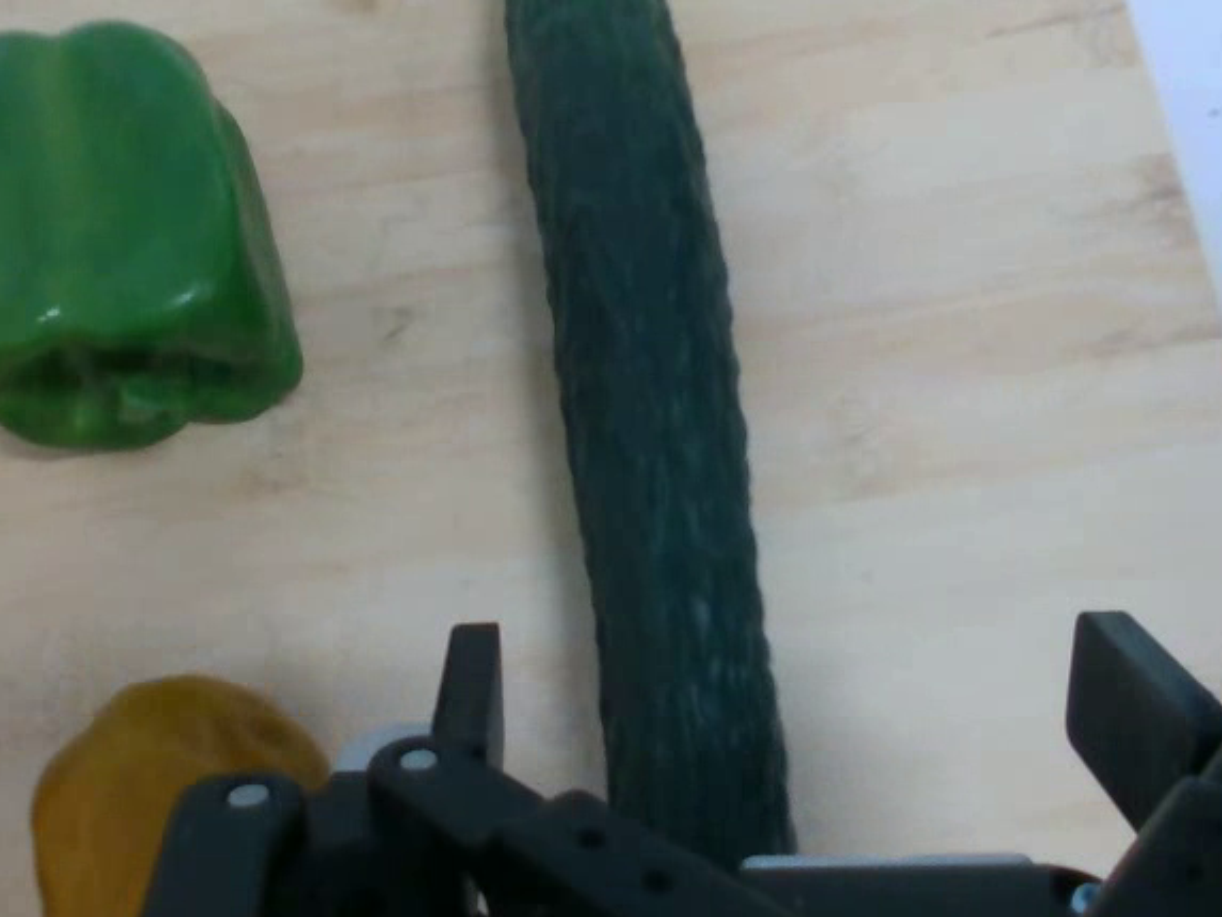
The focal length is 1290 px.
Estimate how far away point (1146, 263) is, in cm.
29.3
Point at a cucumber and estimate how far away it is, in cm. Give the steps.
Pixel: (645, 357)
Edge pixels: (567, 440), (743, 416)
Apparent size = sqrt((743 - 567)^2 + (440 - 416)^2) = 178 px
Physical size ≈ 3.6 cm
Depth = focal length * physical size / apparent size = 1290 * 3.6 / 178 = 26.1 cm
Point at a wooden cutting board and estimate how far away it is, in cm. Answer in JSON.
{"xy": [1001, 414], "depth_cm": 28.5}
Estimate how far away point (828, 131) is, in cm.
30.7
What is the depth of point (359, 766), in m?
0.147
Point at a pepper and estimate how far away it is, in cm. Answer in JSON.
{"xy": [118, 308], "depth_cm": 23.9}
